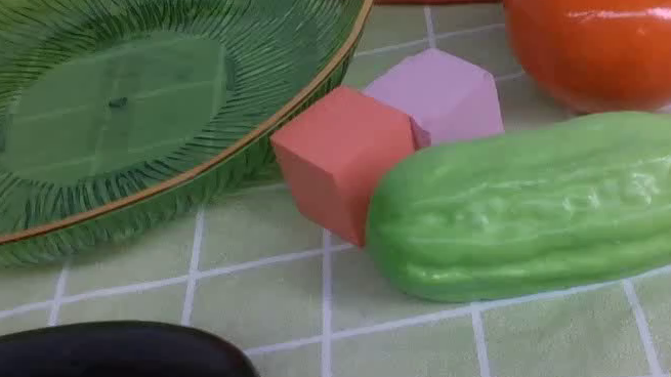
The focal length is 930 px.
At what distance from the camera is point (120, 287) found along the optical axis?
333mm

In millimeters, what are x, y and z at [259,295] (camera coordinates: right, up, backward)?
(-25, -35, -311)

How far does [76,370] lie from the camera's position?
259 millimetres

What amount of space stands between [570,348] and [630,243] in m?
0.035

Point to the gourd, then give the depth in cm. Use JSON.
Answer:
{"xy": [576, 203], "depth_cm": 25.0}

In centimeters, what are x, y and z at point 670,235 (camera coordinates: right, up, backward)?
(9.5, -1.3, -25.5)

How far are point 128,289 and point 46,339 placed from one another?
6.2cm

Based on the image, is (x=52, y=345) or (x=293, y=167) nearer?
(x=52, y=345)

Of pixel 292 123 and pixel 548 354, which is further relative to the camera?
pixel 292 123

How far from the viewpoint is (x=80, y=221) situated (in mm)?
307

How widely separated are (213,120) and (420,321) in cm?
14.7

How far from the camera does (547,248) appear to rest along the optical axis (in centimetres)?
25.5

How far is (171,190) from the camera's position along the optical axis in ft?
1.023

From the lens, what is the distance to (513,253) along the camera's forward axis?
0.256 meters

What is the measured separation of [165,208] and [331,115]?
6.4cm

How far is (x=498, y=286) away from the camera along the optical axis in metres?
0.268

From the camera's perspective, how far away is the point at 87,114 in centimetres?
41.9

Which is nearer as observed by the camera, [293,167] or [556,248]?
[556,248]
